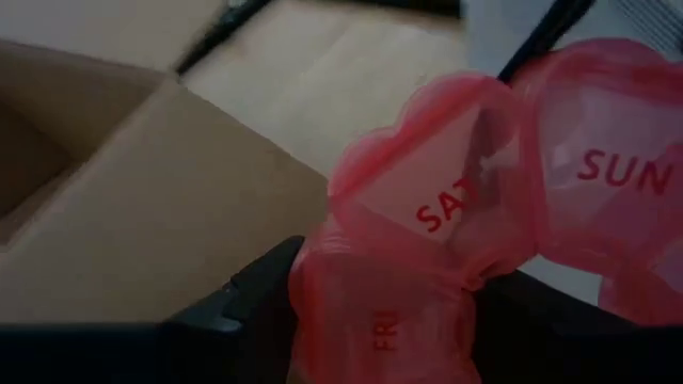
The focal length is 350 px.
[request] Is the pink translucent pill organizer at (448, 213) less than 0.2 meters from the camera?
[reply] yes
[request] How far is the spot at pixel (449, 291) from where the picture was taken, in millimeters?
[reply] It's 78 millimeters away.
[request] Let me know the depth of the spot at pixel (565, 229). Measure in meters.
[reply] About 0.077 meters.
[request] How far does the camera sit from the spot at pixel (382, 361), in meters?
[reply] Its depth is about 0.080 meters.
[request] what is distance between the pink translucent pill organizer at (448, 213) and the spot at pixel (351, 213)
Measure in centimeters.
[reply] Looks like 2.1 centimeters.
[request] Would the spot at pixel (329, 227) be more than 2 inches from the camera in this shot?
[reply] yes
